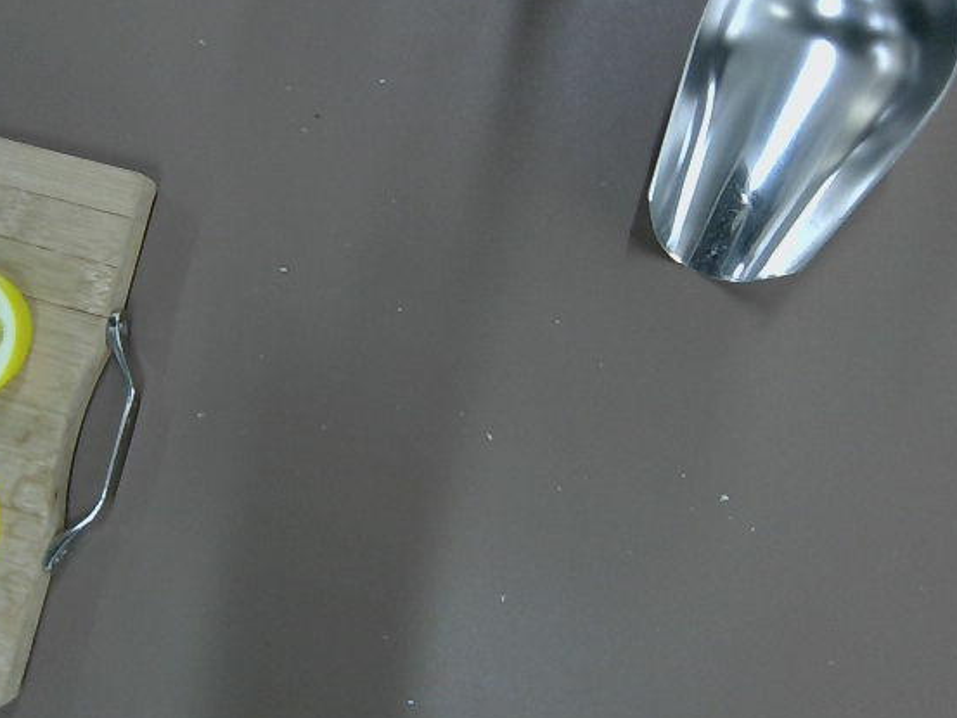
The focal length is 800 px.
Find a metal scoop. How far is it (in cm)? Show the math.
Pixel: (826, 54)
Edges: (689, 60), (914, 135)
Span in pixels = √((914 - 689)² + (135 - 60)²) = 237 px
Actual span ≈ 9.4 cm
Depth = focal length × actual span / span in pixels = 800 × 9.4 / 237 = 31.7 cm
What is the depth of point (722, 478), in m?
0.342
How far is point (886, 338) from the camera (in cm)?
34.1
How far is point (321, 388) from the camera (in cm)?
35.5
